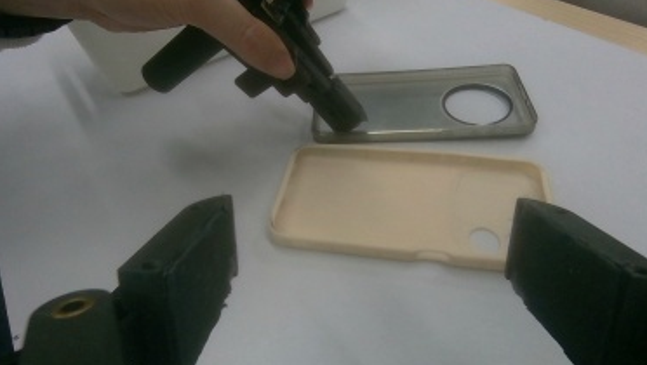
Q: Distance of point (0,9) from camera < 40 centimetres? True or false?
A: True.
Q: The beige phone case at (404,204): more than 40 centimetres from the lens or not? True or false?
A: False.
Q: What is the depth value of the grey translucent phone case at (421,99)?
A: 30.8 centimetres.
